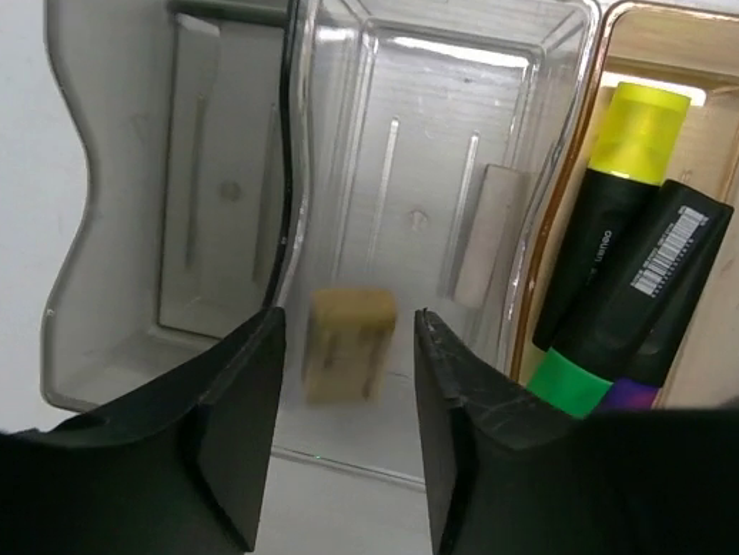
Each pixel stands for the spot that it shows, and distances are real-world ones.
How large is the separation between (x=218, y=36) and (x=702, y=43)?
0.582ft

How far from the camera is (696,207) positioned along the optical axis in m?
0.190

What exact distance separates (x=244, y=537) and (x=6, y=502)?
0.067 metres

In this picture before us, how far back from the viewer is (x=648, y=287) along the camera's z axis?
0.197 meters

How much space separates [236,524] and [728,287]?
0.209 metres

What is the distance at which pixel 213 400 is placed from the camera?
8.7 cm

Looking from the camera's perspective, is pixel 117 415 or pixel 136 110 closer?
pixel 117 415

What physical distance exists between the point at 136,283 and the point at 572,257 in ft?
0.611

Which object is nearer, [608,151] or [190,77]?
[608,151]

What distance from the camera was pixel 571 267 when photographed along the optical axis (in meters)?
0.212

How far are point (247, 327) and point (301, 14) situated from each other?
0.093 m

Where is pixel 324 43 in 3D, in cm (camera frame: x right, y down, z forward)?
(-1.8, -9.4, 22.1)

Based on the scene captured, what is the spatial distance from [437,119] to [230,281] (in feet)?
0.381

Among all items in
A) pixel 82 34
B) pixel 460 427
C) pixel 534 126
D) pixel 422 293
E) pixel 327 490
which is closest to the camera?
pixel 460 427

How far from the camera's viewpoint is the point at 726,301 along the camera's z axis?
0.727 feet

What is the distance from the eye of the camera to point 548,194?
172 mm

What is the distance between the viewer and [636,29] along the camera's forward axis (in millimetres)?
151

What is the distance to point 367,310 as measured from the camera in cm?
13.9

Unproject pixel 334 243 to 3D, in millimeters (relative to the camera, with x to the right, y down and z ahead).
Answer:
(-15, -15, 242)

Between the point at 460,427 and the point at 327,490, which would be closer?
the point at 460,427

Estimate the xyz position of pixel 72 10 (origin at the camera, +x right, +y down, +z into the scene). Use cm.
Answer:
(-9.6, -8.6, 17.5)

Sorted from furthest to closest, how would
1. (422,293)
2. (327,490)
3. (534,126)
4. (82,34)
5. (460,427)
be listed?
1. (327,490)
2. (422,293)
3. (534,126)
4. (82,34)
5. (460,427)

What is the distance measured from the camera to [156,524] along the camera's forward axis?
2.52 inches
